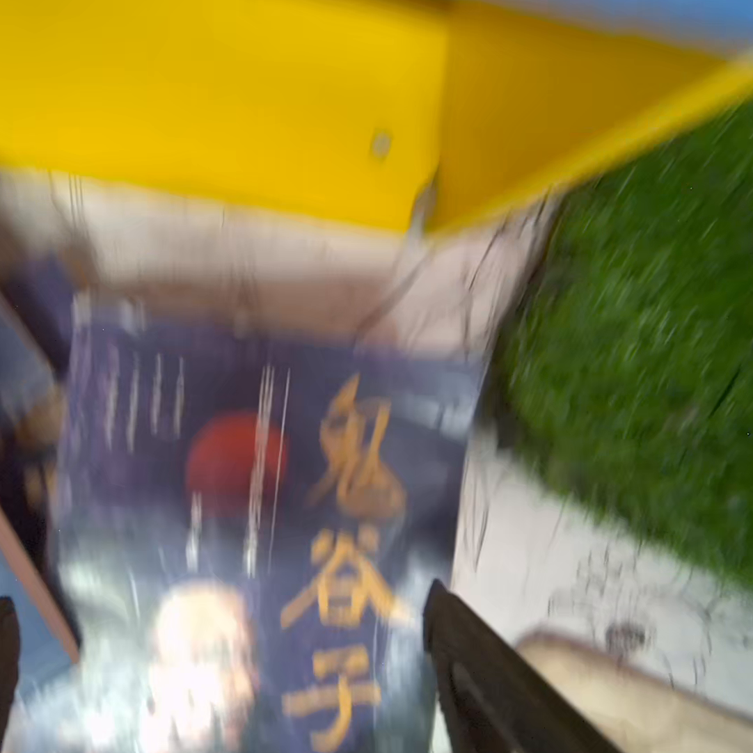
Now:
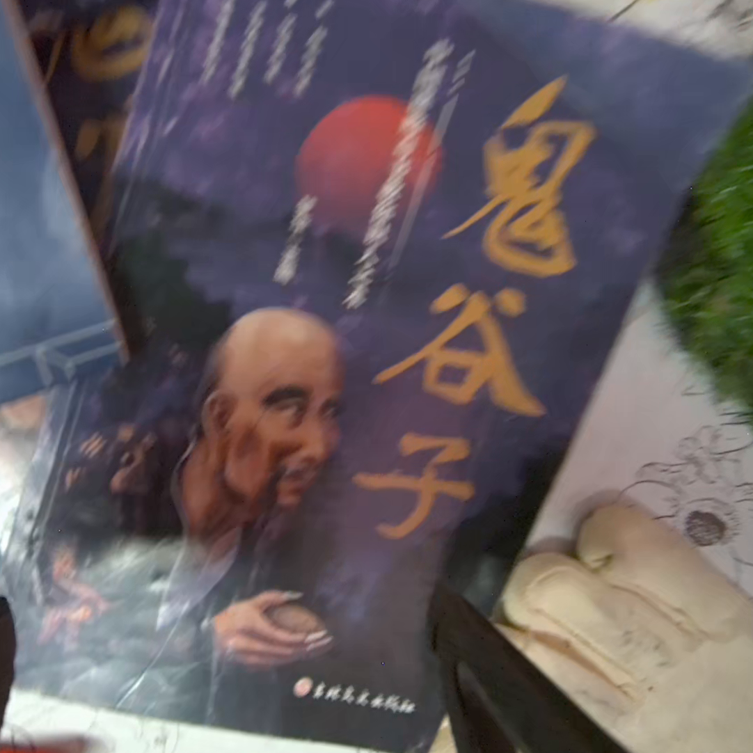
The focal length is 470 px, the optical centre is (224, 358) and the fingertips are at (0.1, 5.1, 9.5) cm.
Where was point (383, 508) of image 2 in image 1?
[311, 723]
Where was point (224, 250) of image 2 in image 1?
[143, 555]
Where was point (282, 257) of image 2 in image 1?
[188, 550]
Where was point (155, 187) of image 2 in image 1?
[84, 522]
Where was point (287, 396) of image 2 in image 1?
[212, 651]
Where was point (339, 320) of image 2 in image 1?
[241, 584]
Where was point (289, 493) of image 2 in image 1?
[229, 731]
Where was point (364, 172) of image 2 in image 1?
[235, 473]
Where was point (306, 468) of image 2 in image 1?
[239, 706]
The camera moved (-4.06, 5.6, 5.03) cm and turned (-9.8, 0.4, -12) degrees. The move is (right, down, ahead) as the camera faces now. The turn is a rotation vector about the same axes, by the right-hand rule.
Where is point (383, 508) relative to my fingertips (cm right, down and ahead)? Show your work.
Same point in image 1: (311, 723)
Lens distortion: small
With the camera's turn undone = (311, 723) rotated by (9.8, -0.4, 12) degrees = (237, 617)
Parallax in x = 237 - 383 = -146 px
Pixels from centre = 237 - 224 = 13 px
Depth = (focal length * move right - pixels from centre * move ahead) / parallax = (470 * (-4.06) - 13 * 5.03) / (-146) = (-1908.2 - 65.39) / (-146) = -1973.59 / (-146) = 13.5 cm
Right of the camera ≈ 4.6 cm
Down from the camera ≈ 4.1 cm
Offset = (right, down, depth) - fingertips = (4.6, 4.1, 13.5) - (0.1, 5.1, 9.5) = (4.5, -1.0, 4.0) cm
Between the fingers? no
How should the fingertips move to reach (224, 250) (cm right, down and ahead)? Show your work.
Same point in image 1: (143, 555)
Lens distortion: small, but non-square pixels can throw off triangulation
Depth by eye ≈ 12.7 cm
Right of the camera ≈ 0.0 cm
Down from the camera ≈ -2.7 cm
Offset = (right, down, depth) - fingertips = (0.0, -2.7, 12.7) - (0.1, 5.1, 9.5) = (-0.1, -7.8, 3.2) cm
Between the fingers? no
